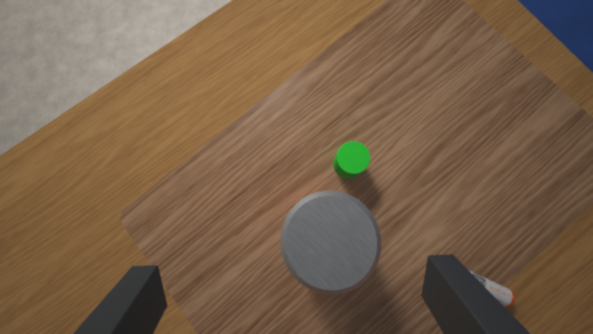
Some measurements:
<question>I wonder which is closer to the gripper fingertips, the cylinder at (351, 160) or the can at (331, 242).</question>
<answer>The can sits closer.</answer>
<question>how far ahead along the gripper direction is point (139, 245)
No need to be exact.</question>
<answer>That'd be 19 cm.</answer>
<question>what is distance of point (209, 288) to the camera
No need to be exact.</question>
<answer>That's 30 cm.</answer>
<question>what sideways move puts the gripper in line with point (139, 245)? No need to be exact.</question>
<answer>From here, 17 cm to the left.</answer>
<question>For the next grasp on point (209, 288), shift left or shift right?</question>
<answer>Left, no doubt.</answer>
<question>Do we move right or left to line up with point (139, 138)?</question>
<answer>I'd say left.</answer>
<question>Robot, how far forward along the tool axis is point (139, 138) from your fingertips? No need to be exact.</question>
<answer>Approximately 25 cm.</answer>
